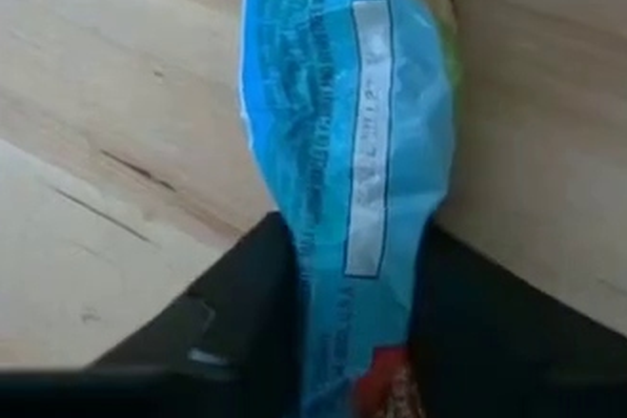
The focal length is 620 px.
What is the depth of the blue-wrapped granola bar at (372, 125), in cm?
8.9
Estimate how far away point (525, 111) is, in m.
0.101
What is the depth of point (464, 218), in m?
0.104
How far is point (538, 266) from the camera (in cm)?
10.1
